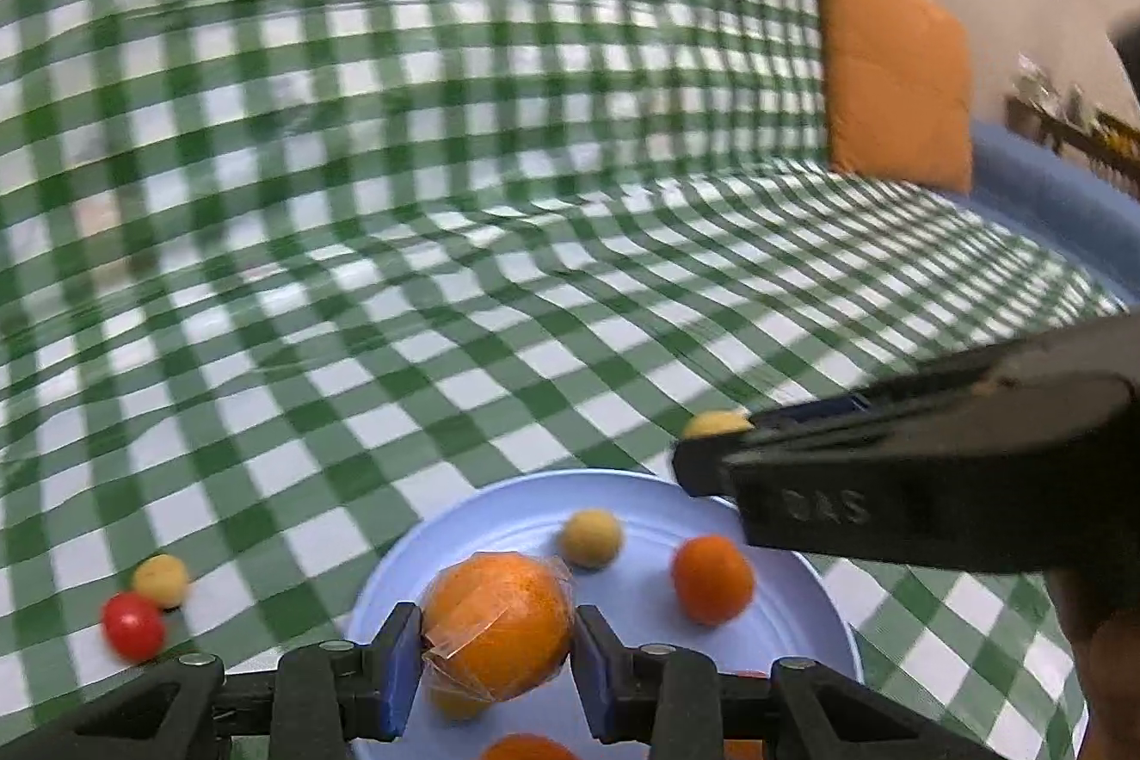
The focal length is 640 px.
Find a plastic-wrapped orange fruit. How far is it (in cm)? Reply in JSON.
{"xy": [497, 635], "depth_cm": 13.3}
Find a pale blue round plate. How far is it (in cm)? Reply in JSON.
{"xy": [833, 622], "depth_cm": 23.5}
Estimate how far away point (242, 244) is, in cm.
49.6
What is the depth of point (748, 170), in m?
0.740
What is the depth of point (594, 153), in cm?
64.6
